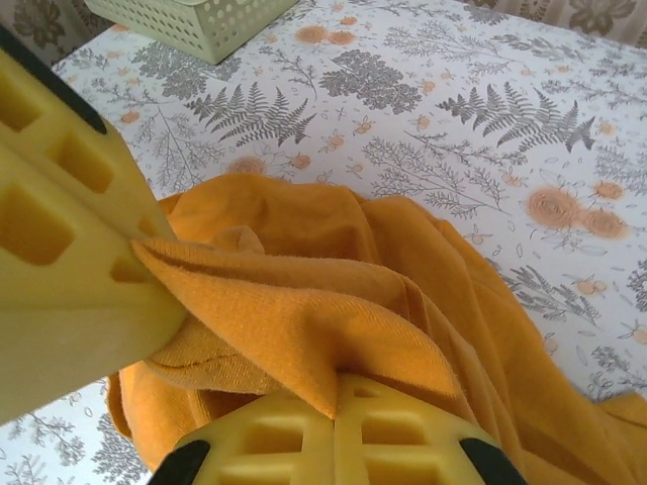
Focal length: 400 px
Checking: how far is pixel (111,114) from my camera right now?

Pixel (111,114) lies at roughly 0.464 m from the camera.

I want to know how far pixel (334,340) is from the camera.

The depth of pixel (334,340) is 0.081 m.

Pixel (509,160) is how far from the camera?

The camera sees pixel (509,160) at a depth of 0.381 m.

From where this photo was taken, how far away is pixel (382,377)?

Pixel (382,377) is at a depth of 0.087 m.

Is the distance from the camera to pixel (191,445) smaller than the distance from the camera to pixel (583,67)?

Yes.

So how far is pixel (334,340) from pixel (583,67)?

The direct distance between pixel (334,340) and pixel (583,67) works out to 0.509 m.

